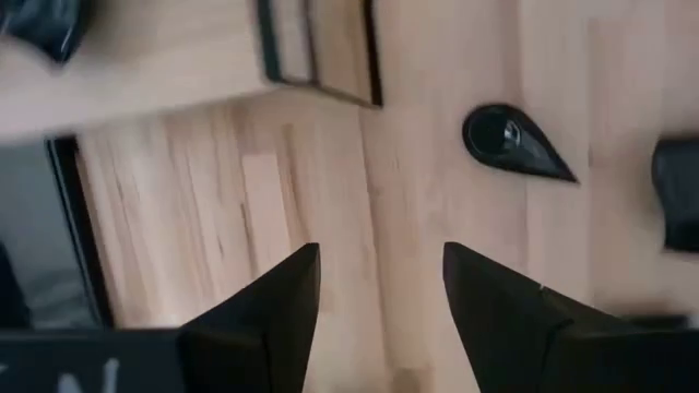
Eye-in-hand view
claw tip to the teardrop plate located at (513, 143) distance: 0.22 m
